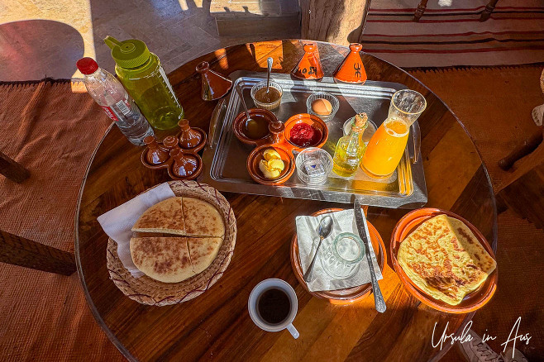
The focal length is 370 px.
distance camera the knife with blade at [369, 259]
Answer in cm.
60.5
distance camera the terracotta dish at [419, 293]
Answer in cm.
60.0
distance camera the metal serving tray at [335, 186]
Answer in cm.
72.6
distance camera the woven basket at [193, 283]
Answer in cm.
60.0
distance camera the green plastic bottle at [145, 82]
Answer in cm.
73.3
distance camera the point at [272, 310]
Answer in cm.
59.4
